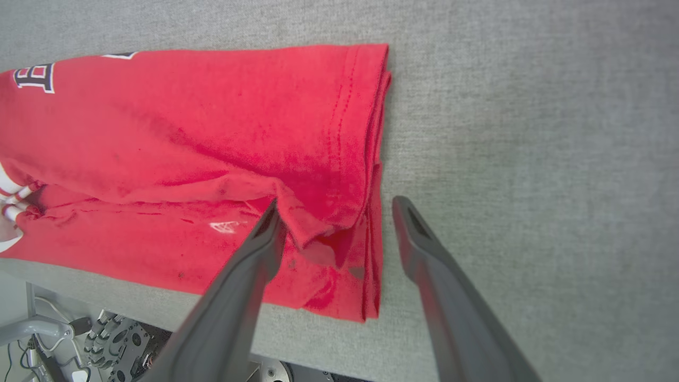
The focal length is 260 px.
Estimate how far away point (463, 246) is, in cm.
12.0
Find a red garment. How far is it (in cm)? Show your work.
Location: (166, 138)
Opposite edges: (194, 51), (194, 292)
Span in the image = 292 − 51 = 241 px
Physical span ≈ 14.1 cm
Distance from the camera = focal length × physical span / span in the image = 260 × 14.1 / 241 = 15.2 cm
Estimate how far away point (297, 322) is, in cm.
15.3
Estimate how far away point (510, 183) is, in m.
0.112
